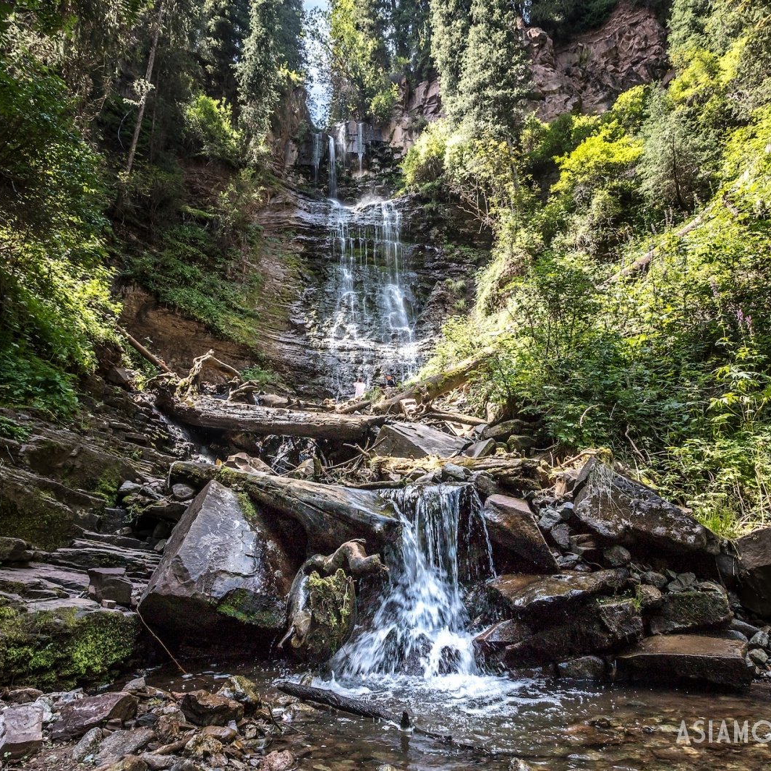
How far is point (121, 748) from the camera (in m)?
2.312
